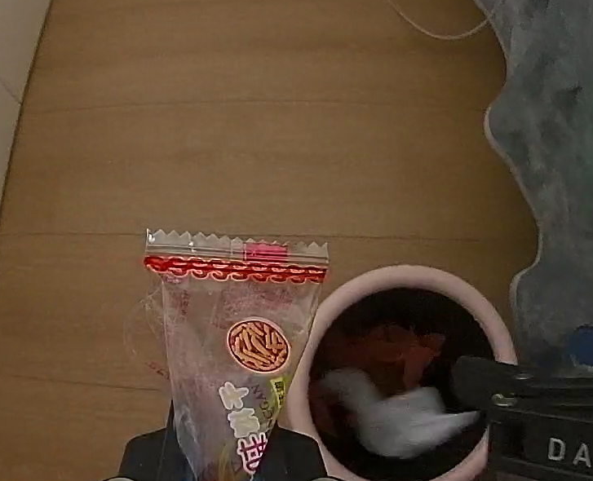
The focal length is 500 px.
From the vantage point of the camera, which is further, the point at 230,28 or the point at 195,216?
the point at 230,28

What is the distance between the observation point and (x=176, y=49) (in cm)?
66.7

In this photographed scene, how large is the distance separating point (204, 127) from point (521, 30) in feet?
1.319

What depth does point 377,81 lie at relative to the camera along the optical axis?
0.657 metres

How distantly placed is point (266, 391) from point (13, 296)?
23.00 inches

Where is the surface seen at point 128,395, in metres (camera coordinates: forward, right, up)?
(0.531, -0.189, -0.178)

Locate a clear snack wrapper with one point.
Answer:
(231, 341)

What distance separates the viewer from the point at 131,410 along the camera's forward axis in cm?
52.7

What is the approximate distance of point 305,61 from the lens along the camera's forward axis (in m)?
0.664

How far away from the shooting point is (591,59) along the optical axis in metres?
0.316

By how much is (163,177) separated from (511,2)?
1.497 ft

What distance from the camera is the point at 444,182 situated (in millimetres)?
618

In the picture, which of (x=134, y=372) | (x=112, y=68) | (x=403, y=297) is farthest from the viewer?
(x=112, y=68)

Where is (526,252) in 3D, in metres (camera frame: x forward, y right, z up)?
(0.593, 0.294, -0.012)

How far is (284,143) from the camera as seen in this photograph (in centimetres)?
62.6

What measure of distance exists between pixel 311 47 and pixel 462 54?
22.4cm

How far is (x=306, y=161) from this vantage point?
0.620 metres

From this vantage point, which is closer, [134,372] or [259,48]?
[134,372]
